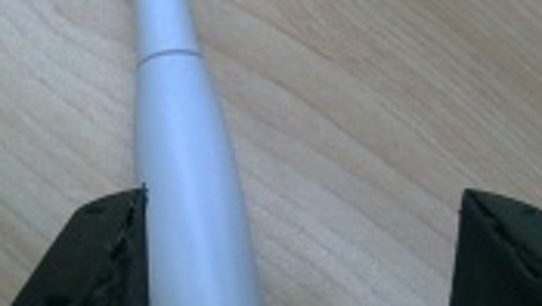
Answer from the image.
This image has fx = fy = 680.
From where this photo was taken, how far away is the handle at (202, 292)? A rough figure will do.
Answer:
about 0.13 meters
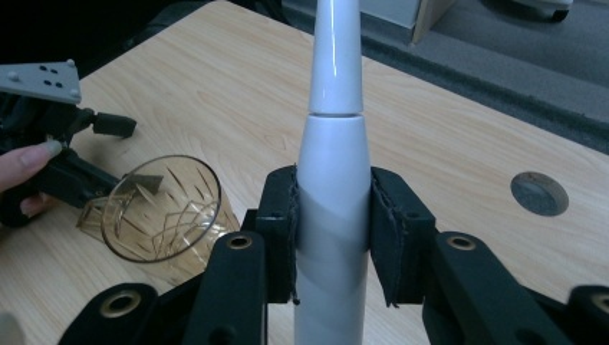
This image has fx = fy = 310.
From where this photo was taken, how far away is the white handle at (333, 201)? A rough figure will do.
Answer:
about 0.09 meters
